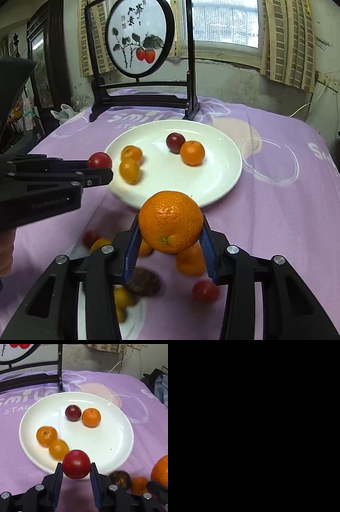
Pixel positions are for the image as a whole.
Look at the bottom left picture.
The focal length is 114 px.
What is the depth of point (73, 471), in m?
0.105
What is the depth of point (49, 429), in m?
0.215
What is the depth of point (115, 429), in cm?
27.1
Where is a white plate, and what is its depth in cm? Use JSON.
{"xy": [115, 449], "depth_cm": 23.4}
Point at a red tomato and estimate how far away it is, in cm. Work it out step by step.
Location: (76, 464)
Opposite edges: (76, 449), (76, 479)
Apparent span = 479 - 449 = 30 px
Physical span: about 2.9 cm
Depth = focal length * physical span / apparent span = 114 * 2.9 / 30 = 11.0 cm
